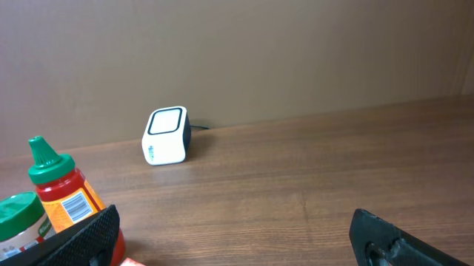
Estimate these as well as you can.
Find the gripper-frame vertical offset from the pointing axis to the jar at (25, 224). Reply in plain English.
Looks like 0.151 m down.
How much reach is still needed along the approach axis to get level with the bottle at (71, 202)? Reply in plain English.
That'd be 0.127 m.
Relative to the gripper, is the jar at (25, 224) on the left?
yes
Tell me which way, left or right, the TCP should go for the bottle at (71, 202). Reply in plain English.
Confirmed: left.
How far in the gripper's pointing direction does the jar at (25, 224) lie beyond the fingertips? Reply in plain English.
Around 0.143 m forward.
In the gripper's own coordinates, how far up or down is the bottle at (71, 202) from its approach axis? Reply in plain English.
It's 0.103 m down in the gripper's frame.
